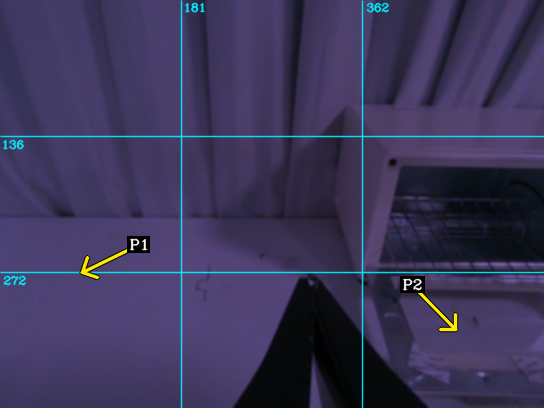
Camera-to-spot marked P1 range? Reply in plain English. From the lens, the spot marked P1 is about 484 millimeters away.
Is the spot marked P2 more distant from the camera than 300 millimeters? yes
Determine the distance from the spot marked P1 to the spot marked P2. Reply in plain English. The spot marked P1 and the spot marked P2 are 501 millimeters apart.
